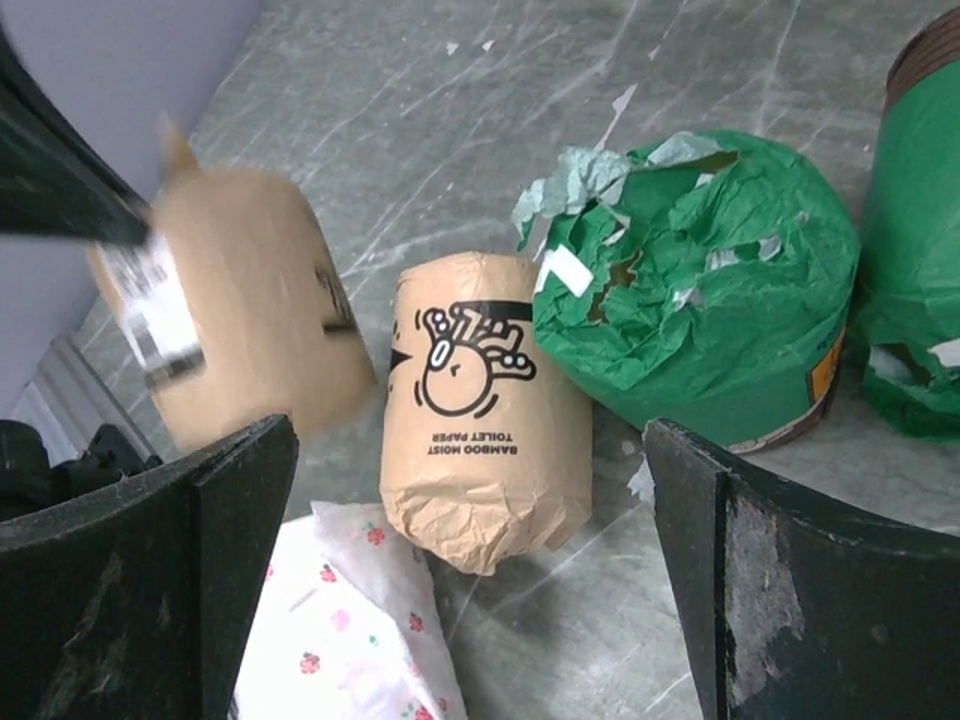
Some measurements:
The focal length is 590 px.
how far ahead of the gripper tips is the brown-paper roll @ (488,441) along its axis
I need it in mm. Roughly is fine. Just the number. 52
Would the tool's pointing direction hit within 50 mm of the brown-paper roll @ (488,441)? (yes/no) No.
